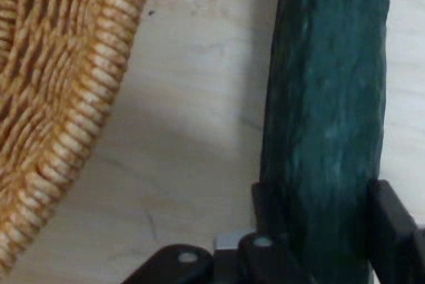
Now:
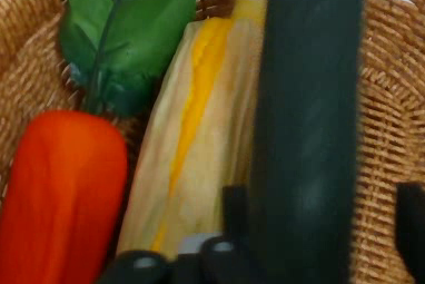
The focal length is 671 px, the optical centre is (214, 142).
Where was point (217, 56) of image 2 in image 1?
out of view
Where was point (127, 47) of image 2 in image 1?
out of view
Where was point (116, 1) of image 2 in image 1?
out of view
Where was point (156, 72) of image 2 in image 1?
out of view
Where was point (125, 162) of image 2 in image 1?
out of view
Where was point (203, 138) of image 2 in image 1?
out of view
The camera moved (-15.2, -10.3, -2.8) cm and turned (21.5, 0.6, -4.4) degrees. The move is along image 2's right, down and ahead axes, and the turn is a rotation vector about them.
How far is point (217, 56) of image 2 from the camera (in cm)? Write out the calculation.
Same point in image 1: out of view, so can't triangulate
Depth by eye: about 27.1 cm
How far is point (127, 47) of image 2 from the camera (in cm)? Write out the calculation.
Same point in image 1: out of view, so can't triangulate
Depth by eye: about 28.7 cm
